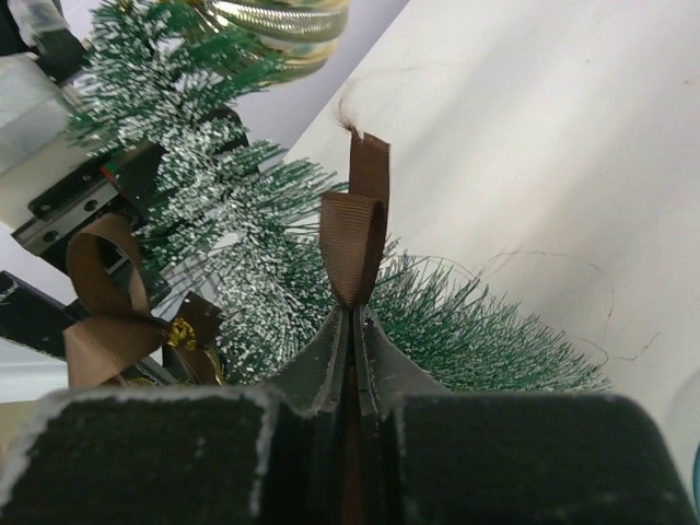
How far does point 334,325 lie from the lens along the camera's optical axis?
11.9cm

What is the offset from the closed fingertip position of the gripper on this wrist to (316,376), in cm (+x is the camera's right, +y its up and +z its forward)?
(-0.6, -0.5, -6.6)

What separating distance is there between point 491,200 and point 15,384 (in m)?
0.512

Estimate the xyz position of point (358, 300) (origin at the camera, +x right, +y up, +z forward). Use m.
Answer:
(0.001, -0.011, 0.139)

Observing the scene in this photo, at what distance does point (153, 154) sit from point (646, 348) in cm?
39.8

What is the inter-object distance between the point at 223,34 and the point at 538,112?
0.443 meters

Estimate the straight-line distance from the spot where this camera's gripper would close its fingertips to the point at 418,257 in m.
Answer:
0.374

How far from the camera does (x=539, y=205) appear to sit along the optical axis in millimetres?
458

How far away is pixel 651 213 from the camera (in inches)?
15.61

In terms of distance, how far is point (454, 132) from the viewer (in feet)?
1.822

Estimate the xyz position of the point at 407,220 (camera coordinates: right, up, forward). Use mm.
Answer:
(66, 57, 544)

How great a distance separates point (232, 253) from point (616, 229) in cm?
38.8

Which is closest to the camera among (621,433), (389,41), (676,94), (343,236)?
(621,433)

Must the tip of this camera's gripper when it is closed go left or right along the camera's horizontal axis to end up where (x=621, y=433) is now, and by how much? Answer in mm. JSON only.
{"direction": "right", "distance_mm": 21}

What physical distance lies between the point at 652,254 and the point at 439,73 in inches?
14.84

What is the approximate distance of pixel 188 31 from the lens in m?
0.152

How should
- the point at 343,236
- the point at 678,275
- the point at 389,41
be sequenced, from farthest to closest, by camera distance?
the point at 389,41
the point at 678,275
the point at 343,236

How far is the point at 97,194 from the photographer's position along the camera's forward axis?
0.184 metres

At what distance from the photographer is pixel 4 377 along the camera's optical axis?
38.1 centimetres

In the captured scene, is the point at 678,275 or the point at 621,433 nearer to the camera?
the point at 621,433

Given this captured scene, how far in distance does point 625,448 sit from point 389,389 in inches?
1.88

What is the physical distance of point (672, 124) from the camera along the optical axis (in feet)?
1.361

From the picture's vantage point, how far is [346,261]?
0.138m

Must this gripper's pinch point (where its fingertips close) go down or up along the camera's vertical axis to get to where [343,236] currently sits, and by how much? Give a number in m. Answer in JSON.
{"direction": "up", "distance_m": 0.026}

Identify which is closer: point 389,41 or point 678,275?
point 678,275

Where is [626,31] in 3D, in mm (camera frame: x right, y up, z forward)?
(305, 264, 476)

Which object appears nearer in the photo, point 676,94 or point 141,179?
point 141,179
